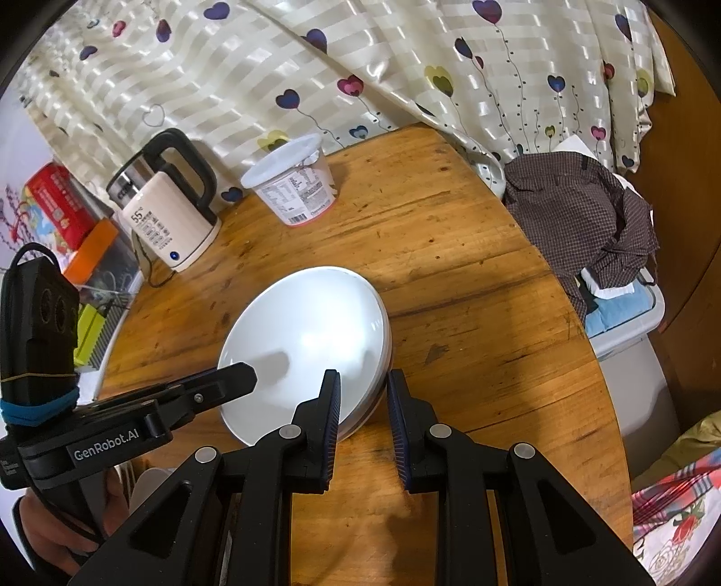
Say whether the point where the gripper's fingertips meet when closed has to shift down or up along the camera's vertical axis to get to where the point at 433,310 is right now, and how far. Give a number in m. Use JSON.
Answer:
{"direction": "up", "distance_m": 0.033}

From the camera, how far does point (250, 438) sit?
0.412ft

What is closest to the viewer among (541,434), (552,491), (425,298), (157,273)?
(552,491)

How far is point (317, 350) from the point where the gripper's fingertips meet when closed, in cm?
5.5

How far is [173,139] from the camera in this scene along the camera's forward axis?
320mm

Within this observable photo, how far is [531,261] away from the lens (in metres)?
0.185

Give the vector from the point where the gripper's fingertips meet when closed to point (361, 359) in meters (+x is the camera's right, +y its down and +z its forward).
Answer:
(0.000, -0.007, 0.022)

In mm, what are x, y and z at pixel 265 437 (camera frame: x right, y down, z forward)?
(-29, 40, 74)

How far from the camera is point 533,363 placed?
0.477 ft

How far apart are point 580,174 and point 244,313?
1.991 feet

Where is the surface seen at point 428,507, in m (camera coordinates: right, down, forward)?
(0.039, 0.115, 0.123)

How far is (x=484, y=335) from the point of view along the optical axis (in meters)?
0.171

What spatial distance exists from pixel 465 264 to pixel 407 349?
8.5 centimetres

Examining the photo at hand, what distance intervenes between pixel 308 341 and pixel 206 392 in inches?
3.04

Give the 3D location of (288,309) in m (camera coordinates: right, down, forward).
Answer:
(-0.048, 0.002, 0.181)

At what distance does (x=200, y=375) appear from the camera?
132 mm

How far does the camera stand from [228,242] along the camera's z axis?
0.423m

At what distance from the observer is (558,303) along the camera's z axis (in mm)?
157

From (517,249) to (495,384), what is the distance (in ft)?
0.378

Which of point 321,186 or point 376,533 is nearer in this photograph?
point 376,533

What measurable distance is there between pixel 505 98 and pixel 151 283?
899mm

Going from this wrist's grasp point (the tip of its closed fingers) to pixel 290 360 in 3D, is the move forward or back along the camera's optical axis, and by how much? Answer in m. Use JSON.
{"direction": "forward", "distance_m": 0.049}

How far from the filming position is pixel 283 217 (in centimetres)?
33.8

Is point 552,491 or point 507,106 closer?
point 552,491

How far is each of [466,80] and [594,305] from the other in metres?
0.491

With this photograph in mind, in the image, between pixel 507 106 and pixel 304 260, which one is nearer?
pixel 304 260

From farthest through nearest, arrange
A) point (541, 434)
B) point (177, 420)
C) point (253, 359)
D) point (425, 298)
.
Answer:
1. point (425, 298)
2. point (253, 359)
3. point (541, 434)
4. point (177, 420)
